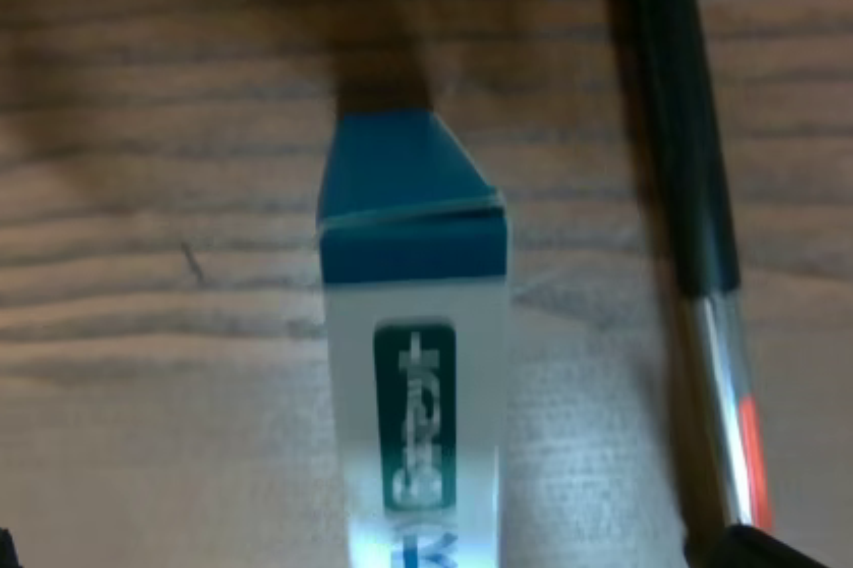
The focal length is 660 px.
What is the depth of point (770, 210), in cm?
14.8
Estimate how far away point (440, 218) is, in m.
0.070
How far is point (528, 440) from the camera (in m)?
0.175
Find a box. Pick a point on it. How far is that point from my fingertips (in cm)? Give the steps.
Where the fingertips would meet: at (374, 558), depth: about 9.5 cm
Box: at (410, 210), depth: about 7.0 cm
Forward = object depth - fingertip depth = 7.0 - 9.5 = -2.5 cm
Right of the fingertips: about 0.4 cm
Down from the fingertips: about -4.6 cm
Straight-line distance = sqrt(forward^2 + right^2 + down^2) = sqrt((-2.5)^2 + 0.4^2 + (-4.6)^2) = 5.3 cm
